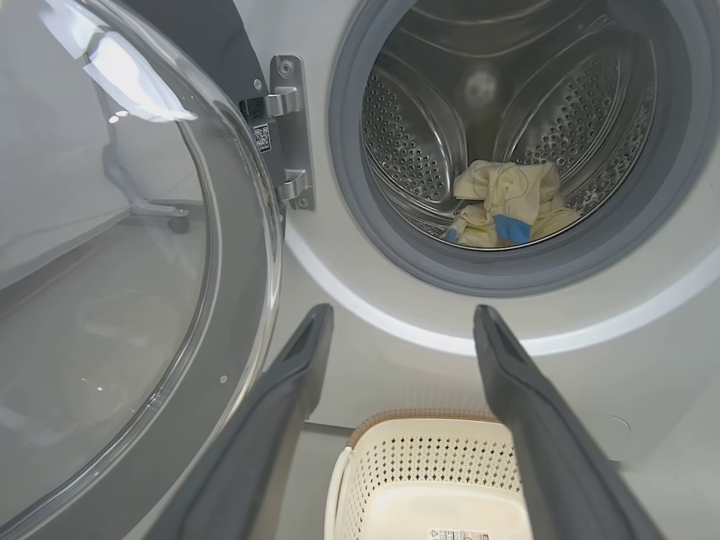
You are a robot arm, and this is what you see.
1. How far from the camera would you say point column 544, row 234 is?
46.0 cm
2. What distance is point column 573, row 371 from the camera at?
41.7 cm
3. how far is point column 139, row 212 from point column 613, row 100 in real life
64.0 cm
